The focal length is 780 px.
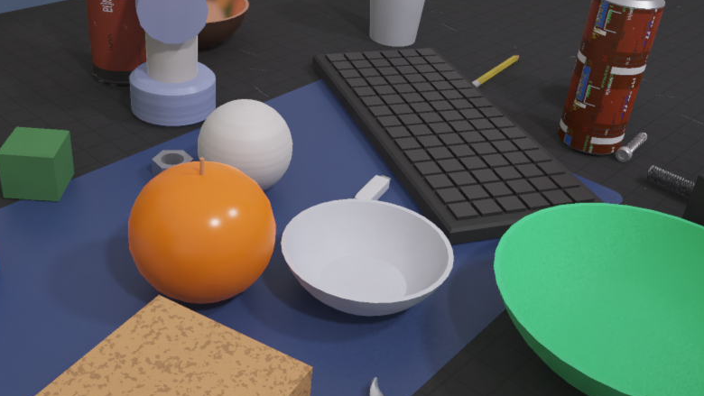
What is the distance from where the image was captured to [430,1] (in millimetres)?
964

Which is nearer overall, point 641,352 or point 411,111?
point 641,352

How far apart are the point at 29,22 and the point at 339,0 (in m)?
0.351

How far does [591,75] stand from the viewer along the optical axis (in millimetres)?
625

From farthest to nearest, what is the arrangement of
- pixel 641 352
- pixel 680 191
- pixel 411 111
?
pixel 411 111
pixel 680 191
pixel 641 352

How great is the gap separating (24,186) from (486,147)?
13.43 inches

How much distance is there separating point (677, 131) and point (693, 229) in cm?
24.9

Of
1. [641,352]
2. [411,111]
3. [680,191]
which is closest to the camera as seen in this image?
[641,352]

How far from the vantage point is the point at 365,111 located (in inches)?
25.99

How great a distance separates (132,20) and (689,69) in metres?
0.581

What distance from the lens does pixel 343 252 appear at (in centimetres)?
50.5

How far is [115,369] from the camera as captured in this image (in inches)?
13.50

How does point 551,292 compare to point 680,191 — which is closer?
point 551,292

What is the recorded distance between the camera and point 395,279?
1.605 ft

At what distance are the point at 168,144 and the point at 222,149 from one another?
0.108 meters

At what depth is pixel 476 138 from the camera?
630 mm

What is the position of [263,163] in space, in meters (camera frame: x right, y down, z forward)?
(-0.060, -0.023, 0.526)

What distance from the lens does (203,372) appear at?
1.136ft

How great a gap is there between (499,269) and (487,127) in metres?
0.235

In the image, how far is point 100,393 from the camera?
0.331 m

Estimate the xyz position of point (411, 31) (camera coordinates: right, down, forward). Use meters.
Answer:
(0.062, -0.176, 0.824)

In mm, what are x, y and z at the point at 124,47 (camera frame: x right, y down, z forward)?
(-196, -129, 667)
